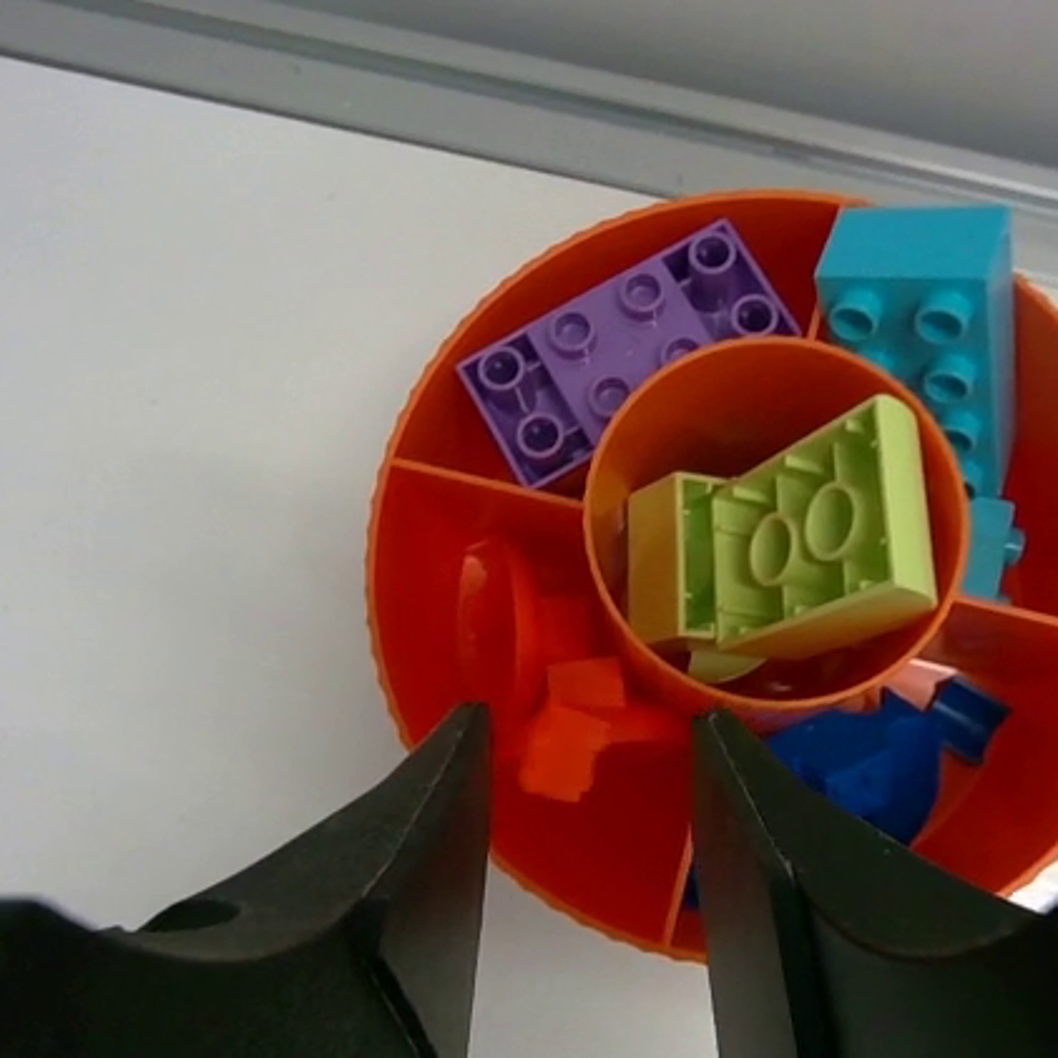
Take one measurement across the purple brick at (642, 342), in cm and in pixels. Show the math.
Physical size ≈ 6.3 cm
Edges: (492, 430), (762, 274)
Size in the image = √((762 − 492)² + (430 − 274)²) = 312 px
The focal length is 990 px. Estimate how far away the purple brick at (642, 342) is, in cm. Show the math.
Distance = focal length × physical size ÷ size in the image = 990 × 6.3 ÷ 312 = 20.0 cm
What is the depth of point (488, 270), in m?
0.30
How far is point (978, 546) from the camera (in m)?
0.21
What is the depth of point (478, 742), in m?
0.13
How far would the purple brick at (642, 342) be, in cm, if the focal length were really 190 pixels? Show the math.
Distance = focal length × physical size ÷ size in the image = 190 × 6.3 ÷ 312 = 3.8 cm
